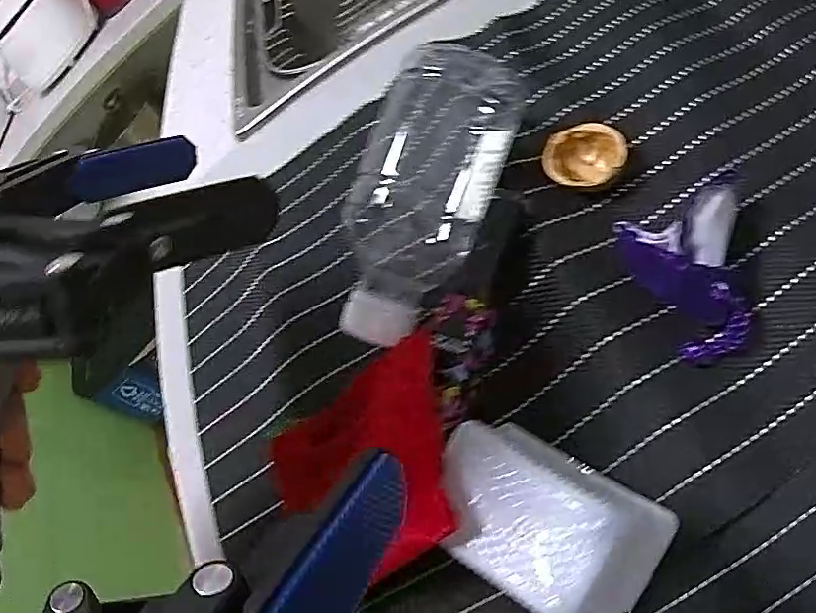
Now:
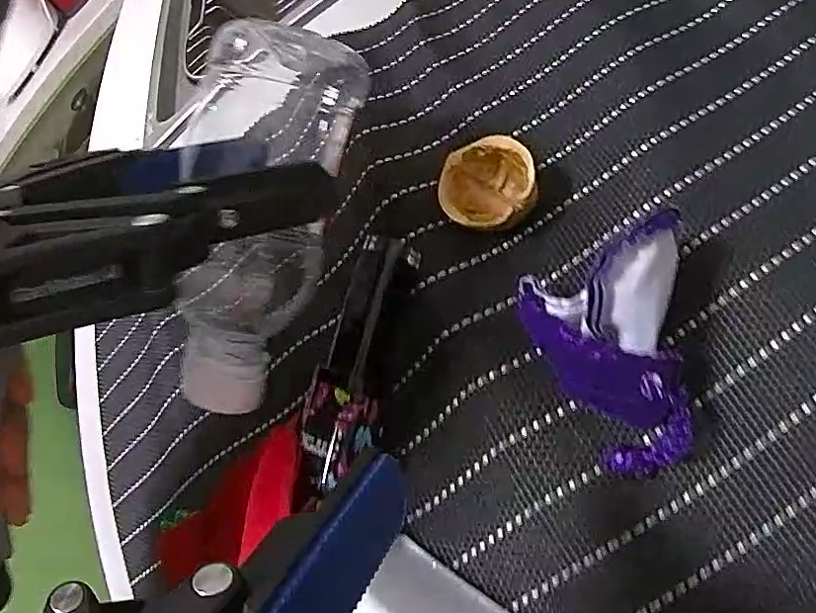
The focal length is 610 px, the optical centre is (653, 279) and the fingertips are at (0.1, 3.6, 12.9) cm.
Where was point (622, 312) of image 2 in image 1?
[701, 236]
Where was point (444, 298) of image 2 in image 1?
[553, 238]
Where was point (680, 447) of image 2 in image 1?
[739, 340]
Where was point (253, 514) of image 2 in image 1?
[380, 409]
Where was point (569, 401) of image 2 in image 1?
[659, 306]
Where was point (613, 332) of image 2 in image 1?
[695, 251]
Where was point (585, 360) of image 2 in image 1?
[673, 271]
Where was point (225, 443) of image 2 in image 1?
[353, 355]
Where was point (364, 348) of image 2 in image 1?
[489, 273]
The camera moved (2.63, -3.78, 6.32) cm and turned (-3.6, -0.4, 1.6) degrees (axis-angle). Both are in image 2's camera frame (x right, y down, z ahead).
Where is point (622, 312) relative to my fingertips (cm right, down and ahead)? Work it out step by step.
Same point in image 1: (701, 236)
Lens distortion: small
With the camera's turn undone = (701, 236) rotated by (3.6, 0.4, -1.6) degrees = (704, 196)
Parallax in y = 196 - 312 = -116 px
Pixels from centre = 196 - 279 = -83 px
Depth = (focal length * move down - pixels from centre * move ahead) / parallax = (610 * (-3.78) - (-83) * 6.32) / (-116) = (-2305.8 - (-524.56)) / (-116) = -1781.24 / (-116) = 15.4 cm
Right of the camera = (x - centre x) * depth / focal length = (622 - 653) * 15.4 / 610 = -0.8 cm
Down from the camera = (y - centre y) * depth / focal length = (312 - 279) * 15.4 / 610 = 0.8 cm
Offset = (right, down, depth) - fingertips = (-0.8, 0.8, 15.4) - (0.1, 3.6, 12.9) = (-0.9, -2.8, 2.5) cm
Would the fingertips close on that exact spot? no
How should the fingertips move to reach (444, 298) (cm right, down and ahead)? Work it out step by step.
Same point in image 1: (553, 238)
Lens distortion: small
With the camera's turn undone = (553, 238) rotated by (3.6, 0.4, -1.6) degrees = (555, 202)
Parallax in x = 555 - 444 = 111 px
Pixels from centre = 555 - 653 = -98 px
Depth = (focal length * move right - pixels from centre * move ahead) / parallax = (610 * 2.63 - (-98) * 6.32) / 111 = (1604.3 - (-619.36)) / 111 = 2223.66 / 111 = 20.0 cm
Right of the camera ~ -7.2 cm
Down from the camera ~ 0.6 cm
Offset = (right, down, depth) - fingertips = (-7.2, 0.6, 20.0) - (0.1, 3.6, 12.9) = (-7.3, -3.0, 7.1) cm
Would the fingertips close on that exact spot? no
